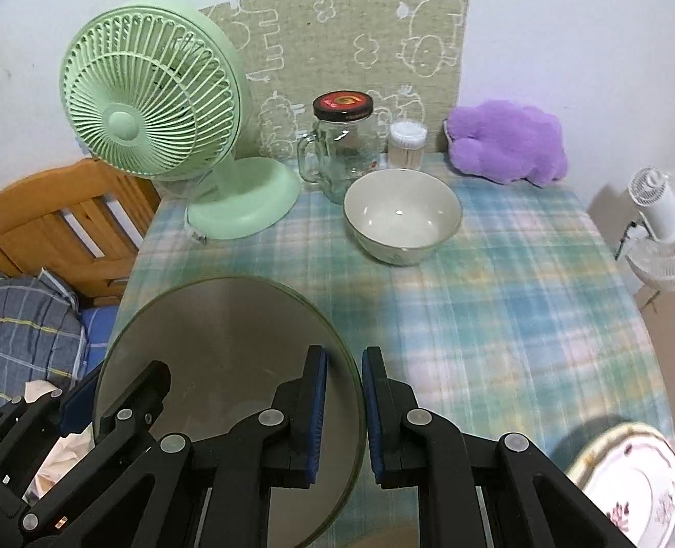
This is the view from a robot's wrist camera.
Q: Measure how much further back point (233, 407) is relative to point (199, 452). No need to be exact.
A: 0.09 metres, approximately.
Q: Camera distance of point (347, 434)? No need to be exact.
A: Somewhere near 0.10 metres.
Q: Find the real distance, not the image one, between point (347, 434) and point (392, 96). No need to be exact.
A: I'd say 0.46 metres.
